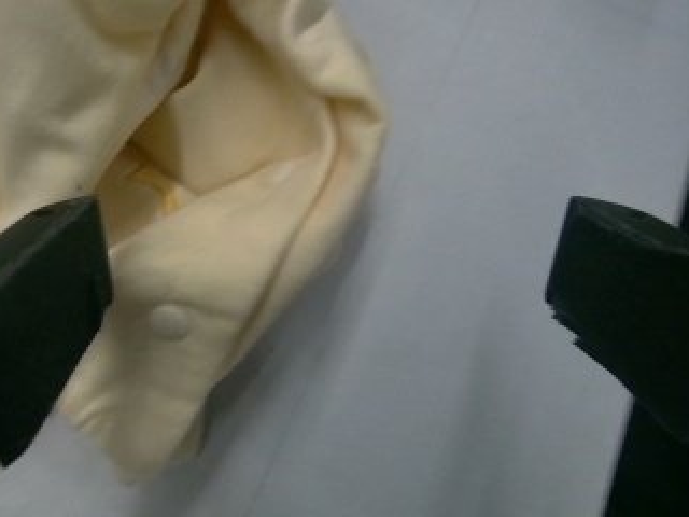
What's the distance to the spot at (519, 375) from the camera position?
17.2cm

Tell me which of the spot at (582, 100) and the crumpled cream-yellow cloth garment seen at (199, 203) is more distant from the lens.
The spot at (582, 100)

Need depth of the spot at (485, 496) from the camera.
15.9cm

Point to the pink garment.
There isn't a pink garment in this view.

